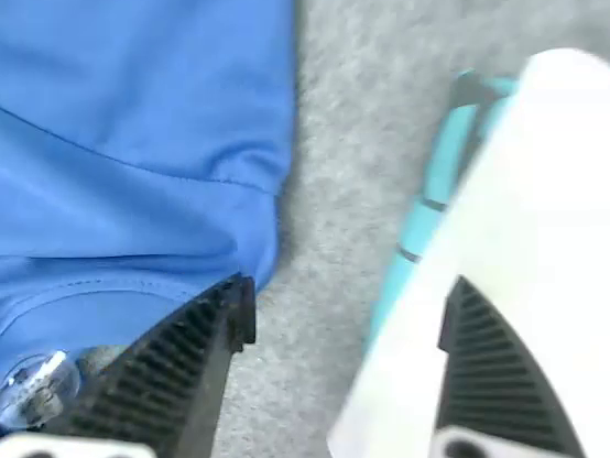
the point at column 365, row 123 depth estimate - 7 inches.
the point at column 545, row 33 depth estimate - 6 inches.
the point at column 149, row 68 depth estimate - 6 inches.
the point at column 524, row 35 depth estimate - 6 inches.
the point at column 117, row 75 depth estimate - 6 inches.
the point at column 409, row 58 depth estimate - 6 inches.
